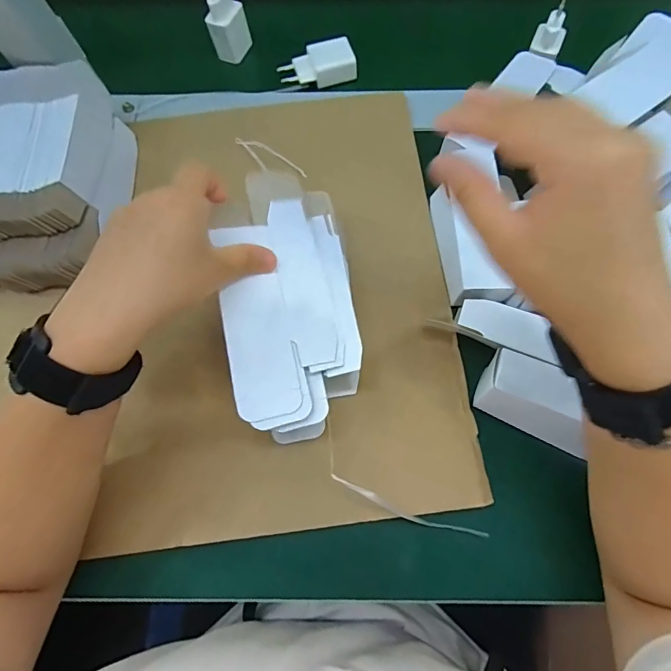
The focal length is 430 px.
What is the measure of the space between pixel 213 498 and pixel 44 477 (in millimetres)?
113

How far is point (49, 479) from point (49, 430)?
3.2 centimetres

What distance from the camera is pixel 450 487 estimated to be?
30.5 cm

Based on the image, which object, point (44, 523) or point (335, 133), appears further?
point (335, 133)

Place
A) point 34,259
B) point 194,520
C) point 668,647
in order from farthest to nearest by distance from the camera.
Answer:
point 34,259 → point 194,520 → point 668,647

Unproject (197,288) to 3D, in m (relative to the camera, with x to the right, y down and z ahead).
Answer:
(-0.079, -0.028, 0.250)

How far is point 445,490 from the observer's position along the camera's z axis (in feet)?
1.003

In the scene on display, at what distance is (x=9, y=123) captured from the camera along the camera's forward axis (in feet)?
1.141

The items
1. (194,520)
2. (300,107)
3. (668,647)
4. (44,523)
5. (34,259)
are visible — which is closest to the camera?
(668,647)

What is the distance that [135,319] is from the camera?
22.8 centimetres

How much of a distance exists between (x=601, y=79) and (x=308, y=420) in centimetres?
32.2

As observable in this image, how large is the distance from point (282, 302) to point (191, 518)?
0.548ft

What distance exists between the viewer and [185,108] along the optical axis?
0.439m

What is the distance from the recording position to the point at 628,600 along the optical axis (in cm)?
24.8

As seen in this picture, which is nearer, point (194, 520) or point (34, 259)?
point (194, 520)

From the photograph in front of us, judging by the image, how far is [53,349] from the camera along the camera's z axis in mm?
225

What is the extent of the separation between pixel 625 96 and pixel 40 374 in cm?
40.8

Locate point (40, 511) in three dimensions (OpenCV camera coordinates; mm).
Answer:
(-161, 96, 252)

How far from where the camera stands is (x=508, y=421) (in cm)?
31.2

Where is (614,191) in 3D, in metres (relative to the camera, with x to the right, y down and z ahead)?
(0.096, -0.050, 0.138)

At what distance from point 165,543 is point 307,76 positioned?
0.444 meters

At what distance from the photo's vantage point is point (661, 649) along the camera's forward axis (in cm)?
20.4

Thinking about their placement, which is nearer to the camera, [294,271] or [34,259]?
[294,271]
